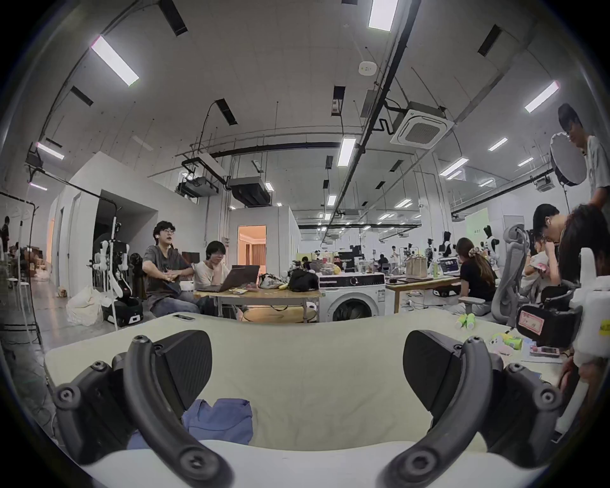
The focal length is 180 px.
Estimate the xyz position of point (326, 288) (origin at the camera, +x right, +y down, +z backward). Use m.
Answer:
(0.170, 0.363, -1.444)

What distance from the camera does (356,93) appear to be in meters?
3.577

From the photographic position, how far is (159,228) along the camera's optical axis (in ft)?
4.331

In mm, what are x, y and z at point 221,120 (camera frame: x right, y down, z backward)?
(-2582, -3833, -4376)

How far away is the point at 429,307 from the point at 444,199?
16.402 feet

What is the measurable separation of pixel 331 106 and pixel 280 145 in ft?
6.861

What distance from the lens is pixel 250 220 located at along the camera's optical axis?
6447mm

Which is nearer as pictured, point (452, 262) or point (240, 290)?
point (240, 290)

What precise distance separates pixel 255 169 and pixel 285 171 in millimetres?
1358

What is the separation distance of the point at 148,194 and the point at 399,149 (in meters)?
8.460

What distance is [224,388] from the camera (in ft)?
1.270

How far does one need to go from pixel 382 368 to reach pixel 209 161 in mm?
4739

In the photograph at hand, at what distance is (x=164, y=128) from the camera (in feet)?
12.861

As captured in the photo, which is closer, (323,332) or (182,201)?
(323,332)

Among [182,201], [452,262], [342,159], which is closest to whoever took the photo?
[452,262]

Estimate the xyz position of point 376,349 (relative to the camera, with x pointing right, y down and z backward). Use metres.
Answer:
(0.306, 0.451, -0.659)

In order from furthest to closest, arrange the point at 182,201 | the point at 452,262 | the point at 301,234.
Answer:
the point at 301,234 → the point at 182,201 → the point at 452,262

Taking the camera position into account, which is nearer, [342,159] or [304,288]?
[304,288]

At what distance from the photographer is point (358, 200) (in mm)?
9114

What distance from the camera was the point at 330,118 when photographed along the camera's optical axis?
461.6cm

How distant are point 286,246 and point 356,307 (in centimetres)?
512.2

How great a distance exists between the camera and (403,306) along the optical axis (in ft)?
10.019

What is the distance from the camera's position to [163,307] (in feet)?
3.684
